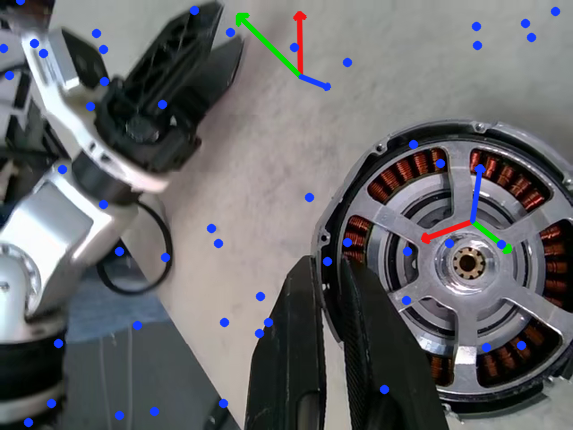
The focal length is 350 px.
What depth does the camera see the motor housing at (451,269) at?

94 millimeters from the camera.

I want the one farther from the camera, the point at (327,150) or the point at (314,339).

Farther: the point at (327,150)

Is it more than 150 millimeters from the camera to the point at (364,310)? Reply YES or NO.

NO

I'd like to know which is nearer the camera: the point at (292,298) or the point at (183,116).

The point at (292,298) is nearer.

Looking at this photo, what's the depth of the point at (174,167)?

It's 232 millimeters away.

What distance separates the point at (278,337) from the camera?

Somewhere near 68 millimeters.

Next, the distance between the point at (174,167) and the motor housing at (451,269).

approx 186 millimeters

